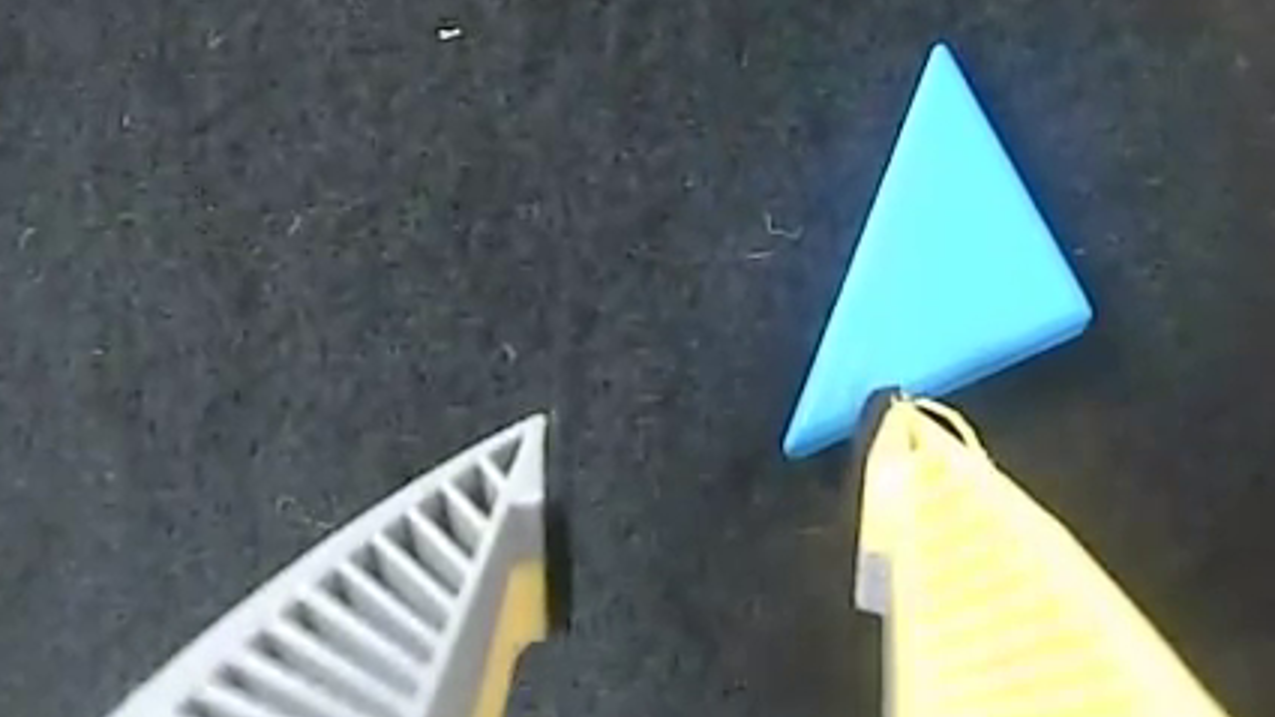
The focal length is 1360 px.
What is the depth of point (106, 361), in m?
0.170
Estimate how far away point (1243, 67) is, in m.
0.144
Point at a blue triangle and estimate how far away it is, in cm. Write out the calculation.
Pixel: (946, 274)
Edge pixels: (857, 246), (1082, 330)
Apparent size = sqrt((1082 - 857)^2 + (330 - 246)^2) = 240 px
Actual size ≈ 2.4 cm
Distance = focal length * actual size / apparent size = 1360 * 2.4 / 240 = 13.6 cm
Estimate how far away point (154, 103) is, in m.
0.177
